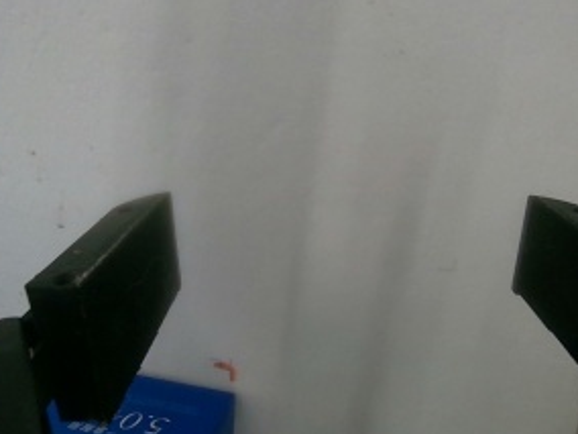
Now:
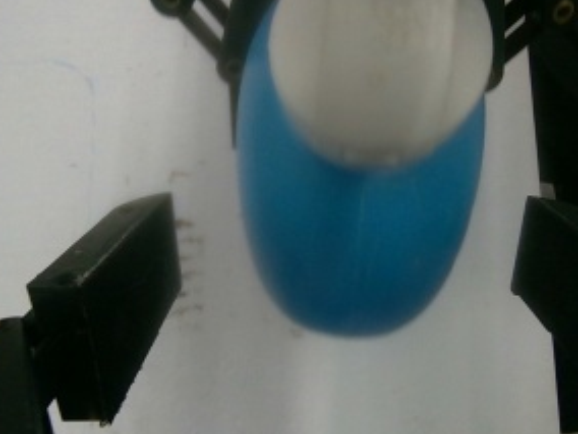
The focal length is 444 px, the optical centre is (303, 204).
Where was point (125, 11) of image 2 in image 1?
out of view
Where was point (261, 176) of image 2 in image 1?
moved
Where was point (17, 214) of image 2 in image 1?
out of view
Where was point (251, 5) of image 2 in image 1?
moved
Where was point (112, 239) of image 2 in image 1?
on the gripper
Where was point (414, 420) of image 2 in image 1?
[399, 52]
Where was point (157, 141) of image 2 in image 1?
out of view
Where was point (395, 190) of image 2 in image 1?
moved
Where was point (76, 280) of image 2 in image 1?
on the gripper
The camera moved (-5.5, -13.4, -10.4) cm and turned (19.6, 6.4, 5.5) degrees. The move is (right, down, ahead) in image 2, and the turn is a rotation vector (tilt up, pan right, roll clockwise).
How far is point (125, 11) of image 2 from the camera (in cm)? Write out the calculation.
Same point in image 1: out of view, so can't triangulate
Estimated depth ≈ 31.3 cm
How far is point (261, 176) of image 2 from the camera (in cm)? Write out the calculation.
Same point in image 1: it moved, so can't triangulate
Estimated depth ≈ 9.3 cm
